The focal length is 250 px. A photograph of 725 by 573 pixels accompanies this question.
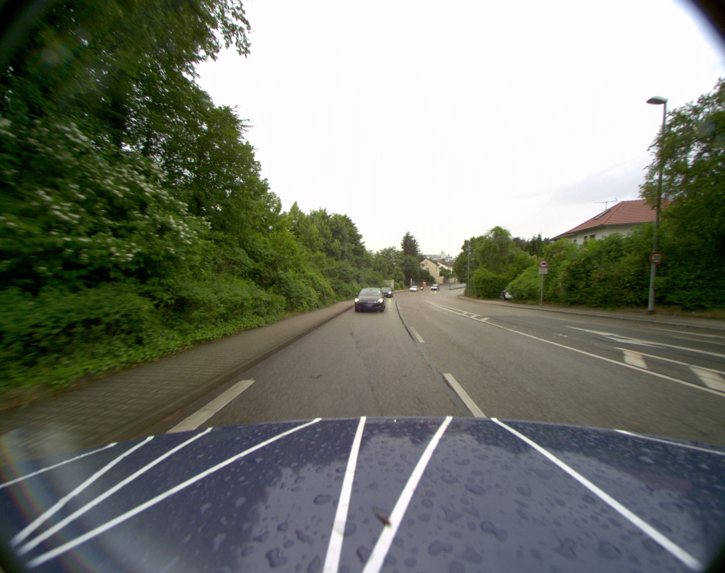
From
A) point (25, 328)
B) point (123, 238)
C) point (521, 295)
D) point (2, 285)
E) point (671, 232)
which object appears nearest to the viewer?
point (25, 328)

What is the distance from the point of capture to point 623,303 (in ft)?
46.9

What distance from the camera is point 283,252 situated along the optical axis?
46.4ft

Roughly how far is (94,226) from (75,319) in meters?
1.99

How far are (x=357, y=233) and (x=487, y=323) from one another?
45830 mm

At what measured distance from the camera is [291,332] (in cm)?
837

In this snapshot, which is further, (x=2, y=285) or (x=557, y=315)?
(x=557, y=315)

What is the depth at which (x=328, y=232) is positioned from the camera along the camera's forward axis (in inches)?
1421

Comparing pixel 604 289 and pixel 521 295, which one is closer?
pixel 604 289

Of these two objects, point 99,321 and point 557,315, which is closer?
point 99,321

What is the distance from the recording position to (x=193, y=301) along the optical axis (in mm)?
6161

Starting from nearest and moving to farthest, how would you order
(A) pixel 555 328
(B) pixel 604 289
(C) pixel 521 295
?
(A) pixel 555 328 < (B) pixel 604 289 < (C) pixel 521 295

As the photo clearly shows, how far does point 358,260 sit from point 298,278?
37743 mm

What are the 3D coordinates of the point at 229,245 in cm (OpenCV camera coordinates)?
(-599, -193, 1134)

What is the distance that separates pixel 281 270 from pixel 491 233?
35.0m

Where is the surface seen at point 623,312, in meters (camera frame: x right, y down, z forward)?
(14.50, 1.30, 14.20)

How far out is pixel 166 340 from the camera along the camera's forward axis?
216 inches

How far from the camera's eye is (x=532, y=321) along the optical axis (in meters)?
12.4

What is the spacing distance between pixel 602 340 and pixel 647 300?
29.9ft

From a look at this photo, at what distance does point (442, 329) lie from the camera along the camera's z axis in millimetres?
9955

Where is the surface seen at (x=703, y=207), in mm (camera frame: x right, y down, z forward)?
(12435, -2985, 9320)

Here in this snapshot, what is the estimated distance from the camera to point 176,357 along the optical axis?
5158 mm

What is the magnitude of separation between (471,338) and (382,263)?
2532 inches
